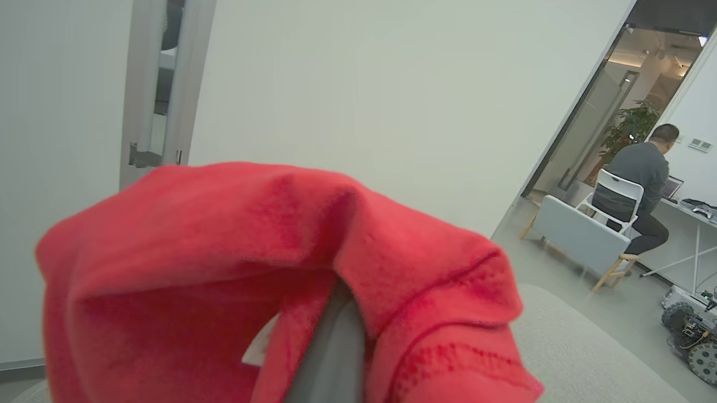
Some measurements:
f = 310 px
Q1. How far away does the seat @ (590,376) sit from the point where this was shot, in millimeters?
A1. 491 millimeters

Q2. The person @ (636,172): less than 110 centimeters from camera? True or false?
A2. false

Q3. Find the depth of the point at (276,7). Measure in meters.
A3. 0.476 meters

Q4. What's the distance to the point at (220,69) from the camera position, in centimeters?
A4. 47.9 centimeters

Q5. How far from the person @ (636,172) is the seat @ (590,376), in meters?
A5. 2.233 meters

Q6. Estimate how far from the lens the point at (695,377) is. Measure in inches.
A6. 52.8 inches

